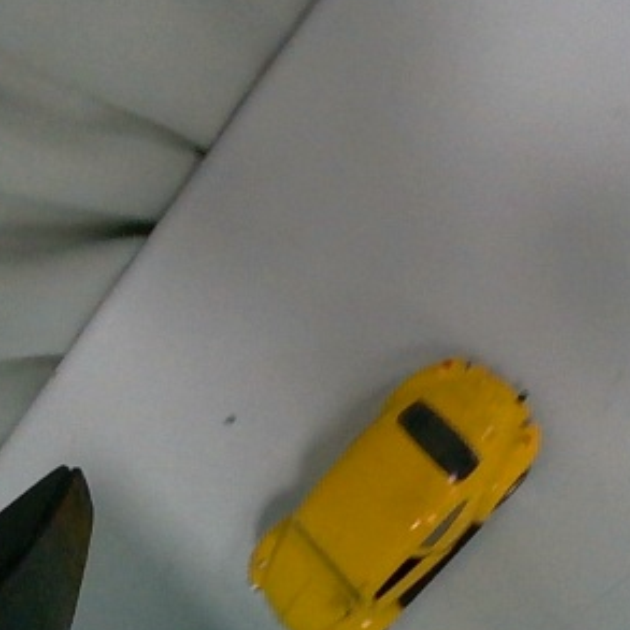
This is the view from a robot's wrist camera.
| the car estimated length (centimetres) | 10 |
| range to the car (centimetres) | 24 |
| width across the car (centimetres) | 4 |
